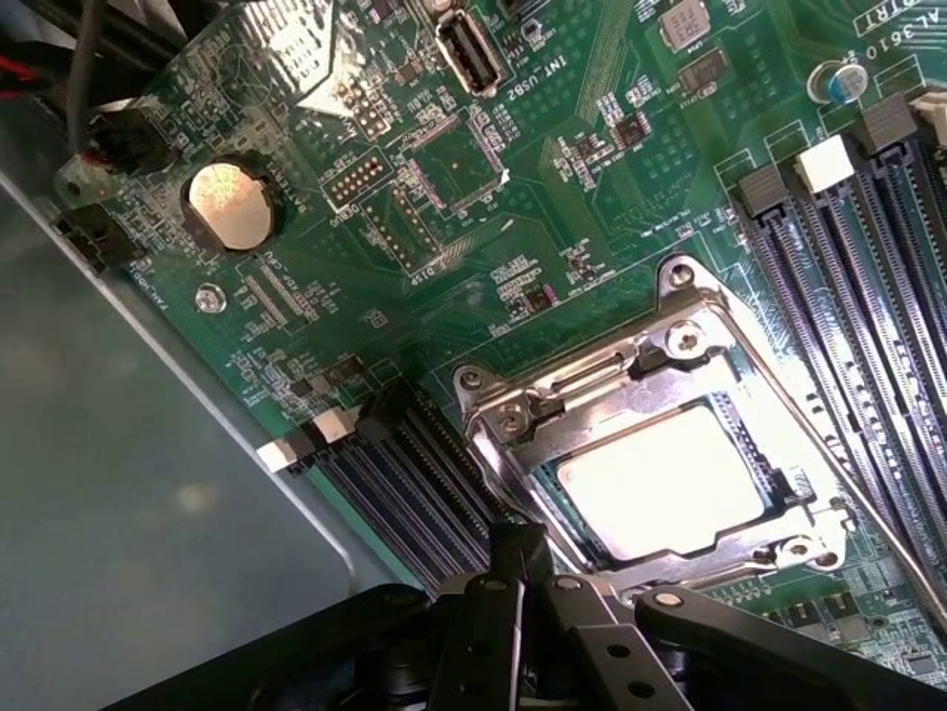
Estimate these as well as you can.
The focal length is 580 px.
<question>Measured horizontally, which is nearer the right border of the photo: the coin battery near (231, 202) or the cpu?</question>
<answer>the cpu</answer>
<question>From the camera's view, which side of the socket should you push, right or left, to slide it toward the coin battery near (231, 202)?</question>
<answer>right</answer>
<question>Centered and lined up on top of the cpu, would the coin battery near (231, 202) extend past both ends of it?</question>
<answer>no</answer>
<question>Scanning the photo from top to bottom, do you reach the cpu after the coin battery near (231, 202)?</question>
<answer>yes</answer>
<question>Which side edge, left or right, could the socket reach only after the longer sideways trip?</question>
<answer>left</answer>
